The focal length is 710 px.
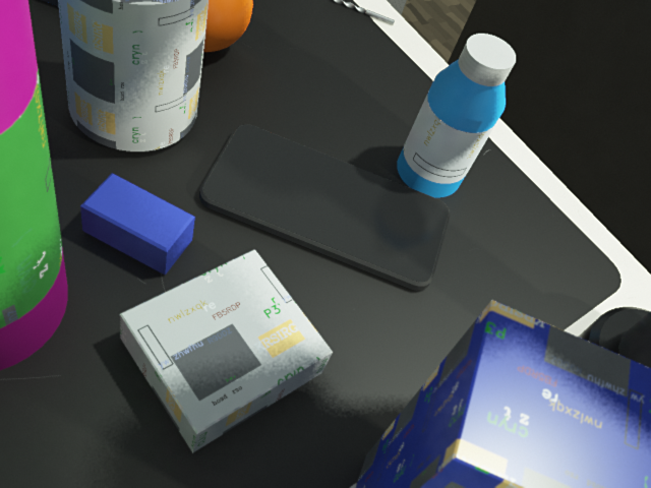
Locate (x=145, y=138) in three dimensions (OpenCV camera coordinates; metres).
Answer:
(-0.109, -0.064, 0.430)

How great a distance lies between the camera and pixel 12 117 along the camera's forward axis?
0.240 metres

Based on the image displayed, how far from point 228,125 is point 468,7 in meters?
1.977

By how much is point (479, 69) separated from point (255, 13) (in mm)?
218

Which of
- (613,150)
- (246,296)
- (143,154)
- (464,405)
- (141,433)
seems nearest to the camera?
(464,405)

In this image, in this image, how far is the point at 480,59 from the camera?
400 mm

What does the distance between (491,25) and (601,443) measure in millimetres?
700

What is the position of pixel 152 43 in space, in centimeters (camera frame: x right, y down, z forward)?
(-9.1, -10.5, 37.2)

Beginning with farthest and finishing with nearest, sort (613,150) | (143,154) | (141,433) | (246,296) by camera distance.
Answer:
(613,150), (143,154), (246,296), (141,433)

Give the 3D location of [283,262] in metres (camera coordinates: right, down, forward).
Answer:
(-0.025, 0.011, 0.422)

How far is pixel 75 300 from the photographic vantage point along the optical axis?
37.9 centimetres

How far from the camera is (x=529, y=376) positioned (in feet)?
0.731

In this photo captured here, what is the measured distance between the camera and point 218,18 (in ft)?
1.535

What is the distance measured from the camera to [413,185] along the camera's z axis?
0.476 meters

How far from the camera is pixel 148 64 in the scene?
383 millimetres

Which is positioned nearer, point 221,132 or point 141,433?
point 141,433

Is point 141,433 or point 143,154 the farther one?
point 143,154

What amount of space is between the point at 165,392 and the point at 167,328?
0.031 meters

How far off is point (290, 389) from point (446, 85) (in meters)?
0.198

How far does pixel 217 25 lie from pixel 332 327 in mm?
217

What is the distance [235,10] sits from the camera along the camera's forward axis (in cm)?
47.3

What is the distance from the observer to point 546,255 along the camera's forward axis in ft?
1.546
